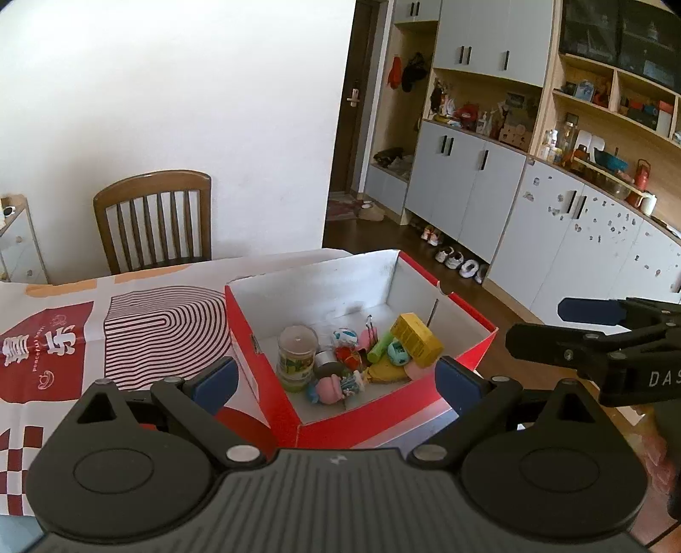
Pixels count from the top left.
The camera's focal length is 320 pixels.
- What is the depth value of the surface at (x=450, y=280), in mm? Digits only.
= 2159
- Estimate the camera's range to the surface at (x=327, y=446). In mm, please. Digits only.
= 285
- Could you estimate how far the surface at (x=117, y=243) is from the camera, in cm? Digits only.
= 98
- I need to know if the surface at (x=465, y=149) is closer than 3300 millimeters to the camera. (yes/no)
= yes
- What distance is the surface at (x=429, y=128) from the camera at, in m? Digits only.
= 2.24
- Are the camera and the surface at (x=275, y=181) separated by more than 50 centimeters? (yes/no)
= yes
